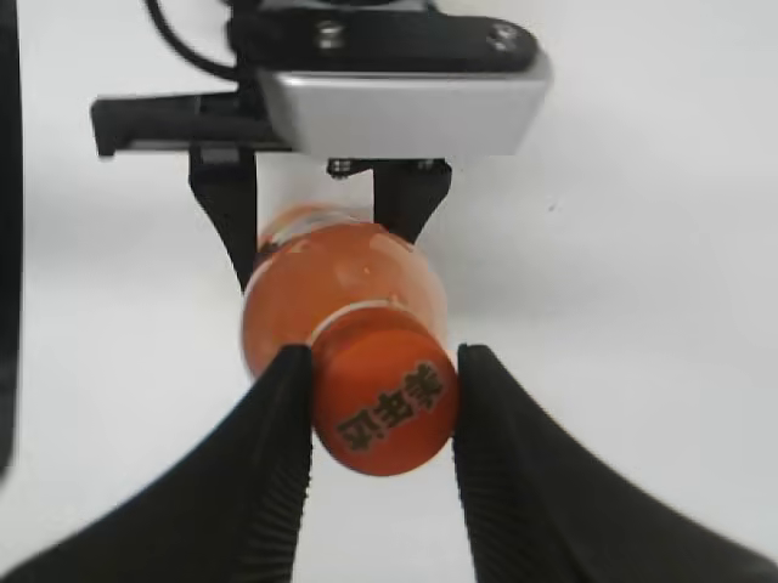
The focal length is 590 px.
1. How far the fingers are from the orange cap at 384,405? Use centimeters. Tell me briefly.
Roughly 1.1 cm.
